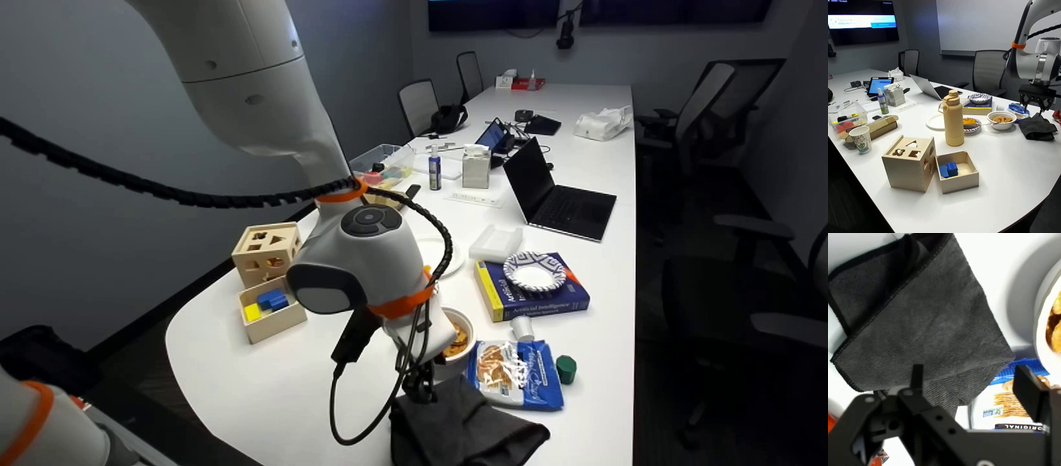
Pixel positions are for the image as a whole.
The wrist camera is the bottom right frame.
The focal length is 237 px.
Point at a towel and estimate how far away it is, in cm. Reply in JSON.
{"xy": [923, 326], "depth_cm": 22.9}
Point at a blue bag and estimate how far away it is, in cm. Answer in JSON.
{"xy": [1003, 399], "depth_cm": 27.5}
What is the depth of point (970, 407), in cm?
29.2
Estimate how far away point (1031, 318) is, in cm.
26.1
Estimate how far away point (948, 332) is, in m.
0.23
